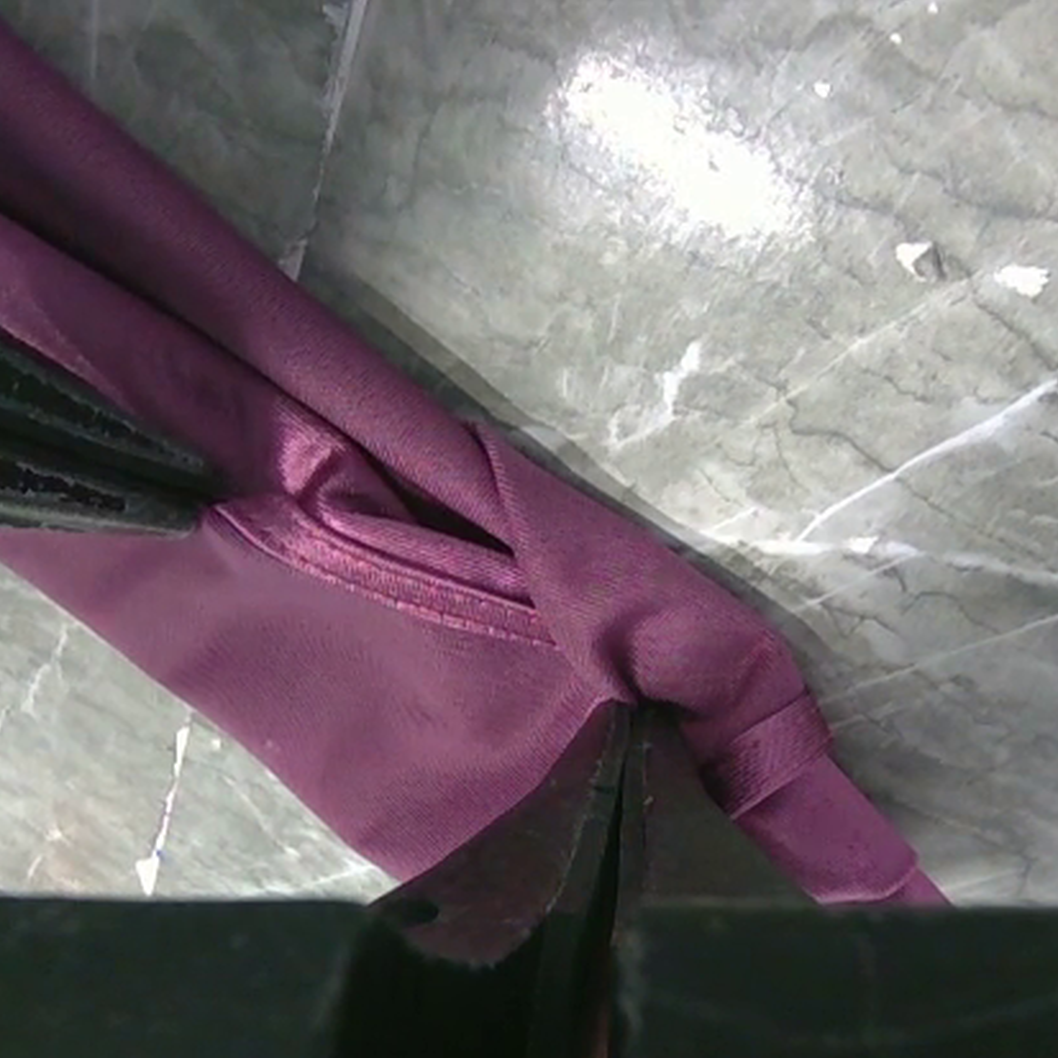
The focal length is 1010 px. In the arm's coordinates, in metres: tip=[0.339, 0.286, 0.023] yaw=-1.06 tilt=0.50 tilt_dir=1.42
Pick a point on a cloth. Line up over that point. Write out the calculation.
Cloth: pixel (400, 610)
Spot straight below the gripper: (654, 696)
Offset right in the image: about -0.035 m
Offset up in the image: about 0.015 m
Image right, in the arm's axes = (cos(yaw), sin(yaw)) = (cos(-1.06), sin(-1.06)) = (0.489, -0.872)
Image up, in the arm's axes = (-sin(yaw), cos(yaw)) = (0.872, 0.489)
Move = offset right * image right + offset up * image up = -0.035 * (0.489, -0.872) + 0.015 * (0.872, 0.489) = (-0.004, 0.038) m
Target = tip + move = (0.339, 0.286) + (-0.004, 0.038) = (0.335, 0.324) m
Distance to move = sqrt((-0.004)^2 + 0.038^2) = 0.038 m
Lined up already (within 0.02 m)? 0.038 >= 0.02, so no
